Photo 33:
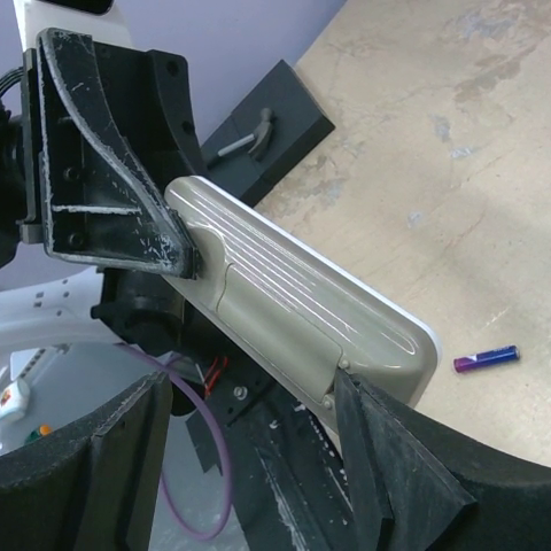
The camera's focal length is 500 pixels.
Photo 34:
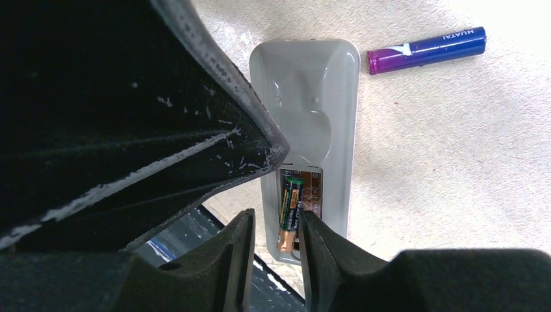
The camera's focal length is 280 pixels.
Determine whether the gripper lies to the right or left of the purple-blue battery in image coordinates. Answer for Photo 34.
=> left
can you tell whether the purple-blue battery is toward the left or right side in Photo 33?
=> right
